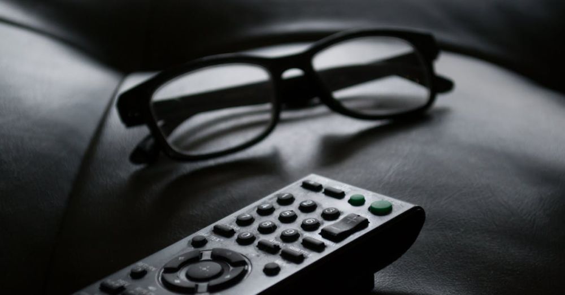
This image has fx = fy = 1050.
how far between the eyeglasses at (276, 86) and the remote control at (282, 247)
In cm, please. Best guess: 14.6 centimetres.
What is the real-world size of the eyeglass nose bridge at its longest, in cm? It comes to about 2.4 centimetres.
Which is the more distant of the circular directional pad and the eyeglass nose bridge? It's the eyeglass nose bridge.
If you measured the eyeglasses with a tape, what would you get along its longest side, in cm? It's about 14.0 centimetres long.
